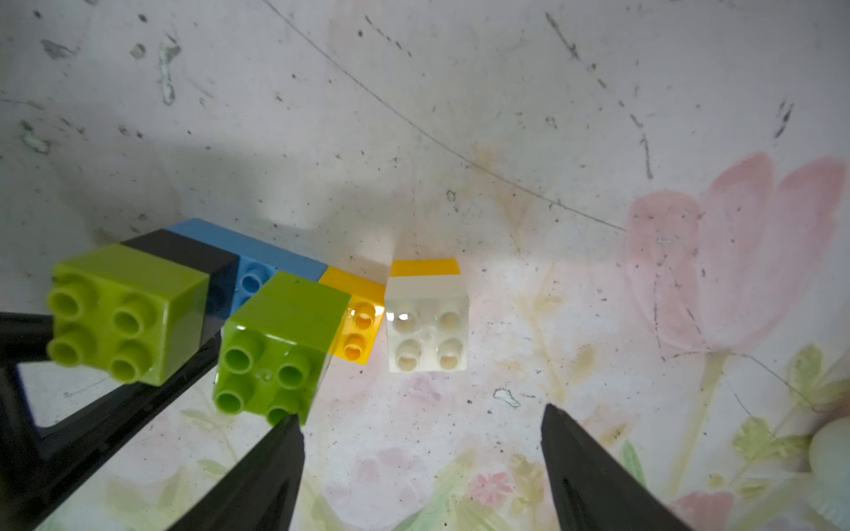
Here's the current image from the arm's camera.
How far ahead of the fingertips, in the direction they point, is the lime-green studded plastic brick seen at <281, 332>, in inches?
That'd be 0.5 in.
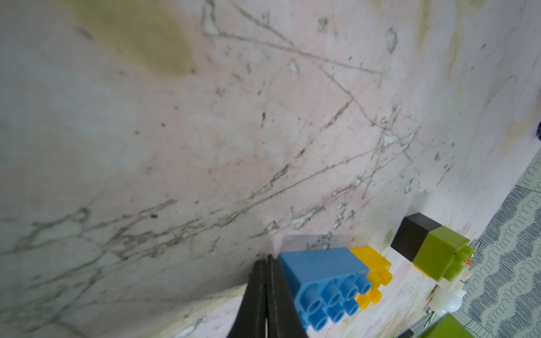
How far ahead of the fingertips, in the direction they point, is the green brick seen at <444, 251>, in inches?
That'd be 1.5 in.
